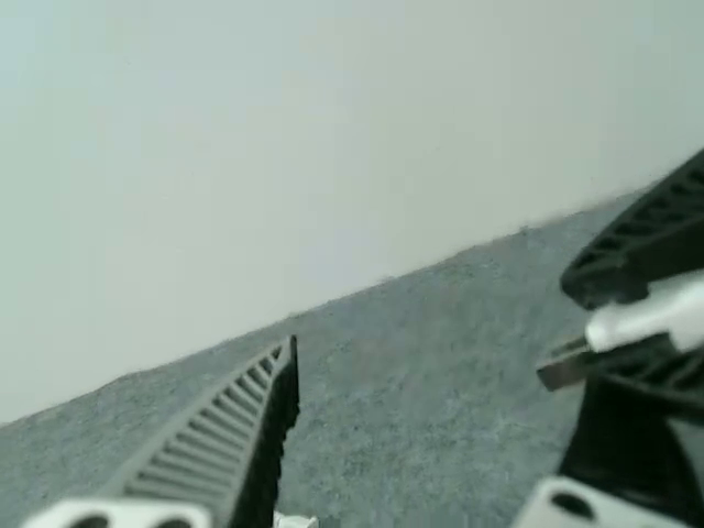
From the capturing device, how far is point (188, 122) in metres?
0.448

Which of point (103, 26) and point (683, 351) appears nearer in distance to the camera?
point (683, 351)

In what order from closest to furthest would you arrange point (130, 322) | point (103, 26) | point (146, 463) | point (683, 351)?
point (146, 463), point (683, 351), point (103, 26), point (130, 322)

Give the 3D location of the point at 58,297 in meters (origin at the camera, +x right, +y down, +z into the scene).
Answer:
(-0.277, 0.030, 0.472)

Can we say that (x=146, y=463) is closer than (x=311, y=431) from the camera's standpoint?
Yes

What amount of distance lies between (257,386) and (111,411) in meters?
0.456

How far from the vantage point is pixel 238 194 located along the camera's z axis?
1.600 feet

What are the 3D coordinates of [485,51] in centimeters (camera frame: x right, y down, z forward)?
(13.2, -21.3, 49.5)

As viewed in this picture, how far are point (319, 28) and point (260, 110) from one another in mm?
90

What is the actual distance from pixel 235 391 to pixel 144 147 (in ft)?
1.322

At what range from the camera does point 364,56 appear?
1.532 feet

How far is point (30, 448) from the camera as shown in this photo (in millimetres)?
457

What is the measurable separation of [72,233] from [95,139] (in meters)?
0.090

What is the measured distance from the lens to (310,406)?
44.0cm

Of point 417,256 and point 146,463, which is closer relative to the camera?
point 146,463

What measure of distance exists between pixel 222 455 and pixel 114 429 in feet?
1.449

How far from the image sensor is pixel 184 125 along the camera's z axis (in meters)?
0.448

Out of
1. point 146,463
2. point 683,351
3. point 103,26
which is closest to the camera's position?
point 146,463

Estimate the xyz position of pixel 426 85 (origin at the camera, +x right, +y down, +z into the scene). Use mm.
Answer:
(74, -179, 494)

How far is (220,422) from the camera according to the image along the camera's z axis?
0.092 m

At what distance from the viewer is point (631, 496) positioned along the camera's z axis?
3.26 inches

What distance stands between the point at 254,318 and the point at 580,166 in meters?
0.414

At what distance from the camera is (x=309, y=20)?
44.1 cm
